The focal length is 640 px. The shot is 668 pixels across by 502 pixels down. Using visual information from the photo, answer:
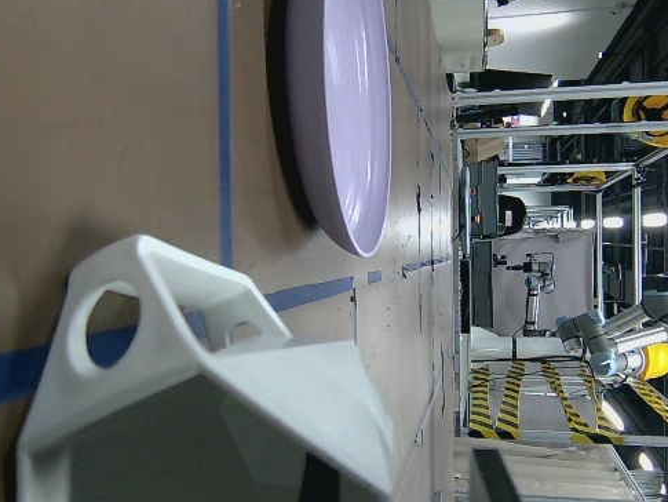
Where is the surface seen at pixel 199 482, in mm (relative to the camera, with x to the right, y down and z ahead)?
(-33, 56, 157)

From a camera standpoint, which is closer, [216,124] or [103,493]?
[103,493]

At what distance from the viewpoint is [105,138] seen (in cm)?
16.7

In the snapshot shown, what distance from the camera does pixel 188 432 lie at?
0.153 m

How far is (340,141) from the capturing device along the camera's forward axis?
411 millimetres

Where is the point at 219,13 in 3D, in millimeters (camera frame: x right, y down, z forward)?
(-42, -87, 236)

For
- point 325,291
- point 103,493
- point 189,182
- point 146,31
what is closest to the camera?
point 103,493

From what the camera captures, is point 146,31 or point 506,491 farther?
point 146,31

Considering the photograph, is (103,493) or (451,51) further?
(451,51)

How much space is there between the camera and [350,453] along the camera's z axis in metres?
0.129

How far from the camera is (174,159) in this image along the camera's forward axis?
0.202 meters

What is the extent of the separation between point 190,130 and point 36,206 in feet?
0.261

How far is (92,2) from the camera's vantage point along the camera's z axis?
16.2cm

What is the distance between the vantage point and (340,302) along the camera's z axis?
42.8cm

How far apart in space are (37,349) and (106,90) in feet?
0.224

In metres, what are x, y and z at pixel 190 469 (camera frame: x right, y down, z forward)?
(-0.035, 0.053, 0.157)

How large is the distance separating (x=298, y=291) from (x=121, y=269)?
0.611ft

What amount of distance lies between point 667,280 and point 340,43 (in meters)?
0.709

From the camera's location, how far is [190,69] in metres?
0.214

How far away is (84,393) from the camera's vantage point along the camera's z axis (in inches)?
5.18

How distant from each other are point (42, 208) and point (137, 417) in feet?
0.167

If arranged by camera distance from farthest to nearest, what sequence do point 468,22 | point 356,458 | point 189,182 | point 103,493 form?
point 468,22 > point 189,182 > point 103,493 > point 356,458
